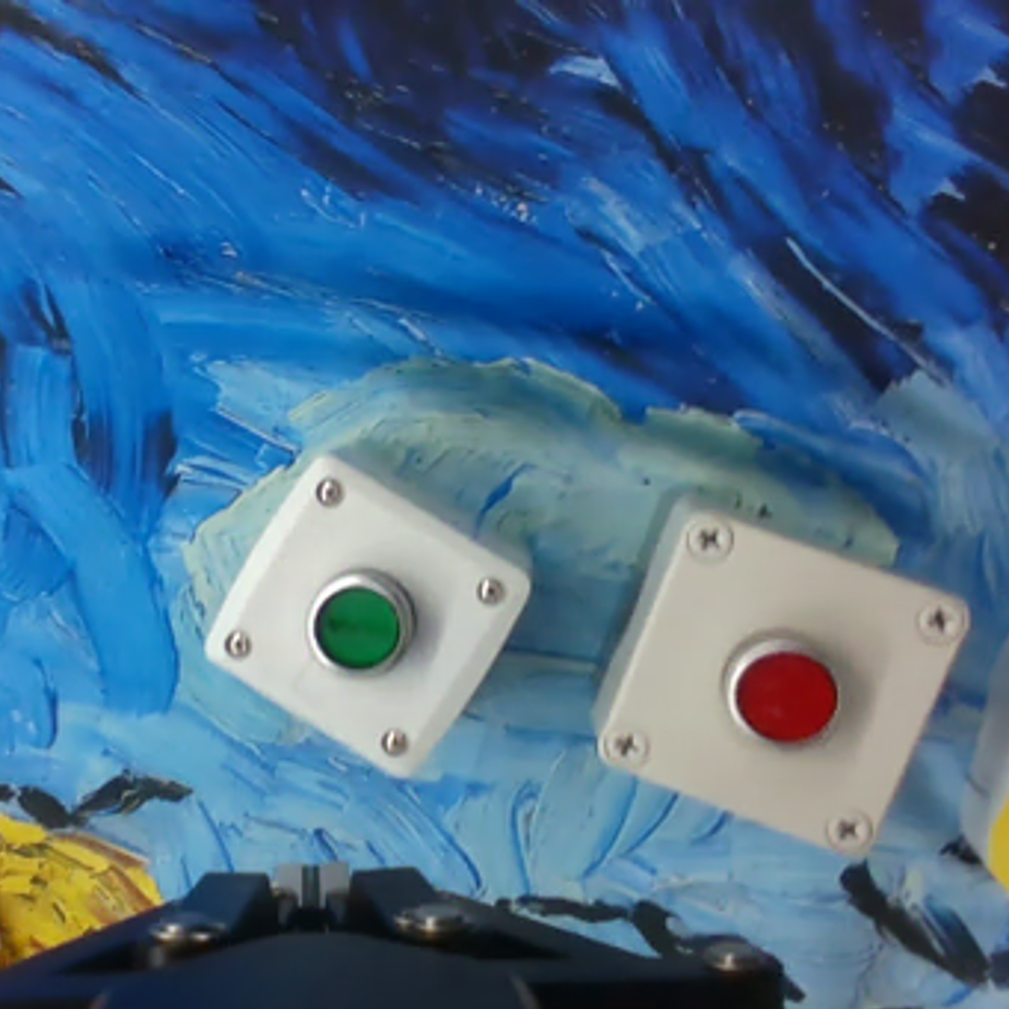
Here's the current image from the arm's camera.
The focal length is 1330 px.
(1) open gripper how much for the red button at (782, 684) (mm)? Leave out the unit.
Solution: 23
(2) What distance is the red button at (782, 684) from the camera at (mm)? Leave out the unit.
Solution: 327
